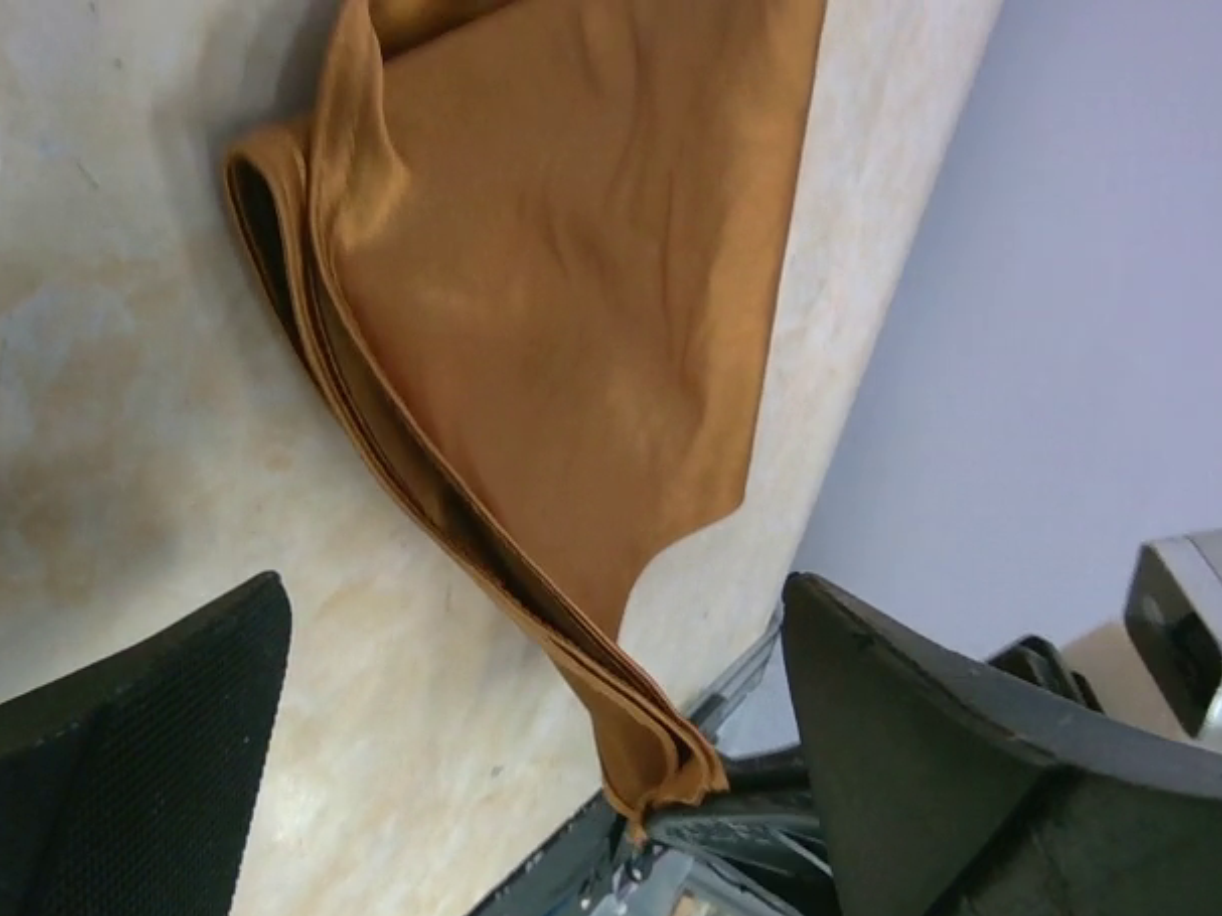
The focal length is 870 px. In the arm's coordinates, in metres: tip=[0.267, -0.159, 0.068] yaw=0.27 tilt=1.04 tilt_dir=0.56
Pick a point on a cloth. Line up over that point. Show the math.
Cloth: at (512, 212)
Going straight down, the gripper lands at: (291, 491)
Error right in the image: about 0.071 m
Error up in the image: about 0.038 m
Image right, in the arm's axes = (cos(yaw), sin(yaw)) = (cos(0.27), sin(0.27)) = (0.964, 0.267)
Image up, in the arm's axes = (-sin(yaw), cos(yaw)) = (-0.267, 0.964)
Move = error right * image right + error up * image up = 0.071 * (0.964, 0.267) + 0.038 * (-0.267, 0.964) = (0.058, 0.056) m
Goal = tip + move = (0.267, -0.159) + (0.058, 0.056) = (0.325, -0.103) m
Distance to move = sqrt(0.058^2 + 0.056^2) = 0.081 m
Lined up before moving (within 0.02 m)? 0.081 >= 0.02, so no
